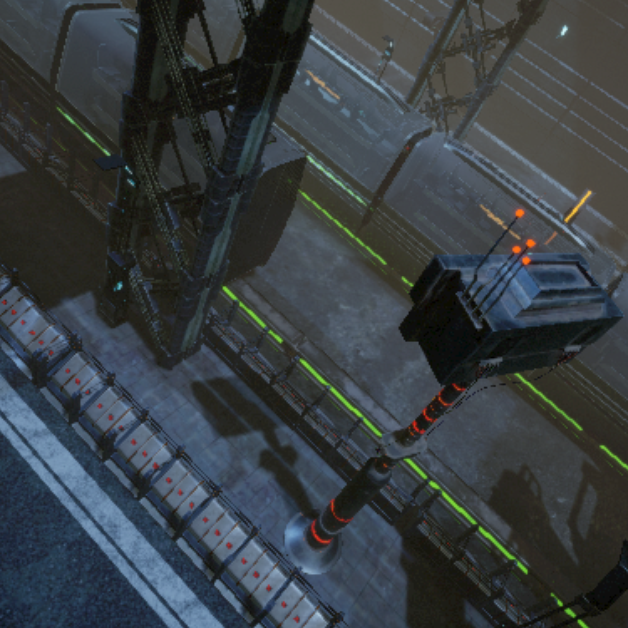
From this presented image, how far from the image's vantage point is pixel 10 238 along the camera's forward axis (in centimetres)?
1609

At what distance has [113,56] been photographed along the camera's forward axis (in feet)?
54.6

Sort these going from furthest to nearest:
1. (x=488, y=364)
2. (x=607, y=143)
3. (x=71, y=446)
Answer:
(x=607, y=143) → (x=71, y=446) → (x=488, y=364)

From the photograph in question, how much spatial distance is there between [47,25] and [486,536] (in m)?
21.0

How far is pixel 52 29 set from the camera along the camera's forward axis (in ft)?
57.6

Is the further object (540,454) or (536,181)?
(536,181)

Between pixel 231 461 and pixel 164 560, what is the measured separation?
2.56 metres

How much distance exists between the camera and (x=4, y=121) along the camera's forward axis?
17.8 meters

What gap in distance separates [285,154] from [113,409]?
12.6m

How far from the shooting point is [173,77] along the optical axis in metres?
9.87

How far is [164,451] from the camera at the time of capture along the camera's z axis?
13.0 metres

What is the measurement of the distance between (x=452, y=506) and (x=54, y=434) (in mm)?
10888

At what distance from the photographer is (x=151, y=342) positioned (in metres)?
15.5

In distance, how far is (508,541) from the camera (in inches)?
613

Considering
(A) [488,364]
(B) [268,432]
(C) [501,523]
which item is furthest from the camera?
(C) [501,523]

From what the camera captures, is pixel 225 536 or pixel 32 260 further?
pixel 32 260

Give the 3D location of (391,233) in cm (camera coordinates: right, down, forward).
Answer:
(304, -316, 2018)

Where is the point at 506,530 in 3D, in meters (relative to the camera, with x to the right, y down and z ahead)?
(5.69, 6.20, 15.79)

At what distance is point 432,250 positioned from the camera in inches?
762

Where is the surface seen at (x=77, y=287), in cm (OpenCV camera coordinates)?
(-646, -86, 1581)

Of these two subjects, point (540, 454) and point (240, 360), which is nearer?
point (240, 360)

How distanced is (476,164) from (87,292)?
12917 millimetres

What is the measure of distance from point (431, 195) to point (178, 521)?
12.7 meters
